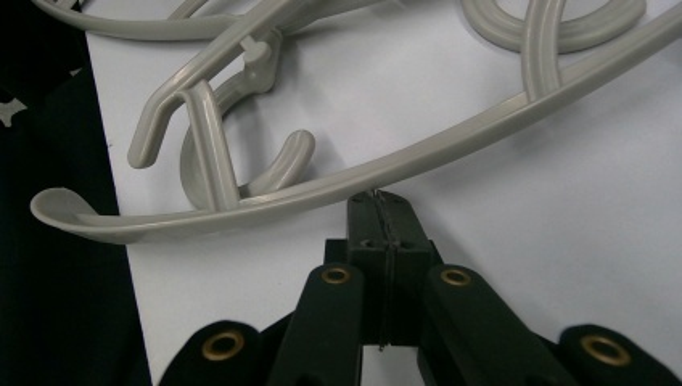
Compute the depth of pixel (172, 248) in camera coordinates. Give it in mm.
It's roughly 132 millimeters from the lens.
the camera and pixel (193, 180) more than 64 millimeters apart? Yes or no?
yes
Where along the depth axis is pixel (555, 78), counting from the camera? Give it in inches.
Estimated at 3.9 inches.
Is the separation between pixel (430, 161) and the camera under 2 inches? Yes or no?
no
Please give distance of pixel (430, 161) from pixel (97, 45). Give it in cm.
Best guess: 21.2 centimeters.
